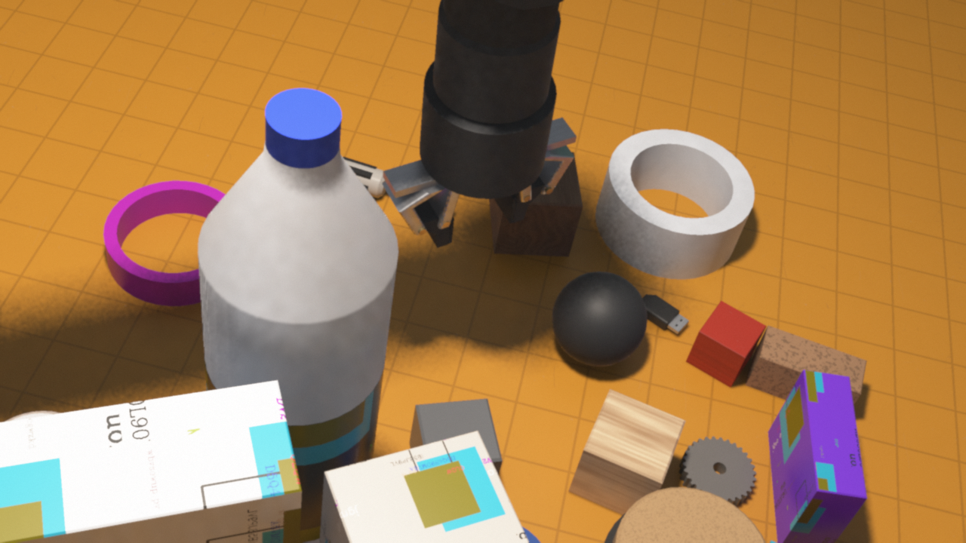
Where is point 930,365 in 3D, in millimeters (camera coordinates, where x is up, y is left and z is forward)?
(-66, -316, 849)

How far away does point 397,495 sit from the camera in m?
0.506

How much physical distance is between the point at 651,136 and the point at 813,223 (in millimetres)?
148

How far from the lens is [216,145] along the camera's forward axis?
895mm

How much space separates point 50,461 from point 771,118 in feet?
2.308

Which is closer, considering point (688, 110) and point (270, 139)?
point (270, 139)

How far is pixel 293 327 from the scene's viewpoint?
50.7cm

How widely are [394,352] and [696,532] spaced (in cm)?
25.7

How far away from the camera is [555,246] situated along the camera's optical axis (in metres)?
0.858

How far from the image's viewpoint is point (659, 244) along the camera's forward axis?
0.846 metres

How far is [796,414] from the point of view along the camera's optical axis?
0.738m

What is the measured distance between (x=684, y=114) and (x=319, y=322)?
1.837ft

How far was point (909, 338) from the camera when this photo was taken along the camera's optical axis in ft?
2.831

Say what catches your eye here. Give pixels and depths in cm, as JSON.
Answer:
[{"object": "bottle", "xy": [302, 290], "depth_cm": 50.0}, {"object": "box", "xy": [794, 356], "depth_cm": 79.3}]

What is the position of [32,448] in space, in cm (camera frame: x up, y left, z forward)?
(-7.0, 17.7, 47.2)

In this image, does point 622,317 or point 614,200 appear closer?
point 622,317

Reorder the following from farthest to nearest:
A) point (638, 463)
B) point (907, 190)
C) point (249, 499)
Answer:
point (907, 190) > point (638, 463) > point (249, 499)

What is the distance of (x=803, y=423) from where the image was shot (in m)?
0.723
